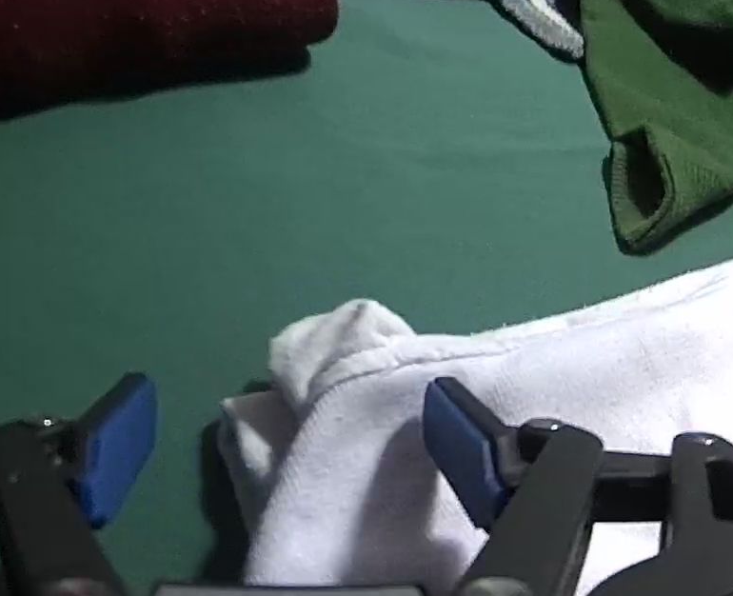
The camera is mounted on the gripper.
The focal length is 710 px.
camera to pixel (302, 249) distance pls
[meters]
Approx. 0.252 meters
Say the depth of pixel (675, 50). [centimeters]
Approx. 37.5 centimeters
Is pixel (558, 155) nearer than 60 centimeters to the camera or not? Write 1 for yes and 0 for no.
1
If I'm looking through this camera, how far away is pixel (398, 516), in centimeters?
Approx. 14.5 centimeters
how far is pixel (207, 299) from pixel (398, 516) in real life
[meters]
Approx. 0.113 meters
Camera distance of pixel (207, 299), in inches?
Approx. 9.1 inches
